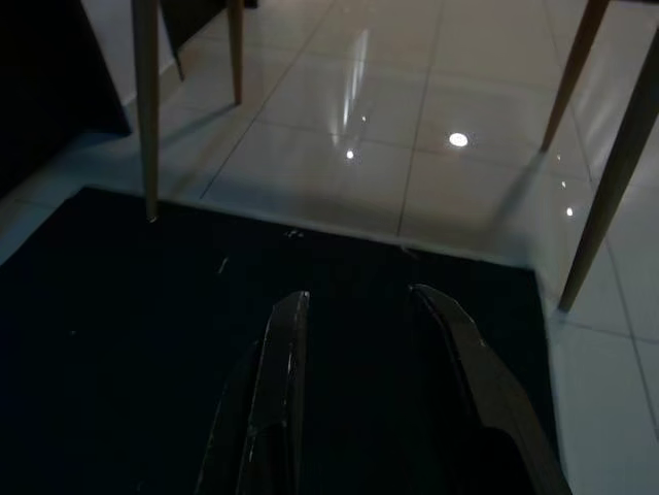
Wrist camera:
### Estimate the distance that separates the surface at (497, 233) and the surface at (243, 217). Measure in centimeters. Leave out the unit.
65.1

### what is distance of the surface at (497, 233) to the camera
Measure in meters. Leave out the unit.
1.070

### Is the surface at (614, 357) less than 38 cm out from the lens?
No.

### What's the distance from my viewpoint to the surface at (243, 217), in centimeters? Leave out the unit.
108.0

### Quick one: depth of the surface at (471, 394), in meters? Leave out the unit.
0.070

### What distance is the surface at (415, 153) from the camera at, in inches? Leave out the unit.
50.5

